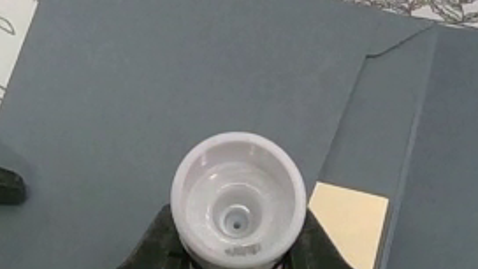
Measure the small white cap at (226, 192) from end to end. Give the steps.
Actual size ≈ 2.0 cm
Edge pixels: (188, 154), (286, 252)
Size in pixels = √((286 - 188)² + (252 - 154)²) = 139 px
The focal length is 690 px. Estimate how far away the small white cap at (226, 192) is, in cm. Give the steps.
Distance from the camera = focal length · actual size / size in pixels = 690 · 2.0 / 139 = 9.9 cm
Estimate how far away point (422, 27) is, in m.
0.191
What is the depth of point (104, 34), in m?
0.193
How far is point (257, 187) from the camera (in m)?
0.103
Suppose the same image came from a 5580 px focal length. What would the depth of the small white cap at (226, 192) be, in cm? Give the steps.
Distance from the camera = focal length · actual size / size in pixels = 5580 · 2.0 / 139 = 80.3 cm
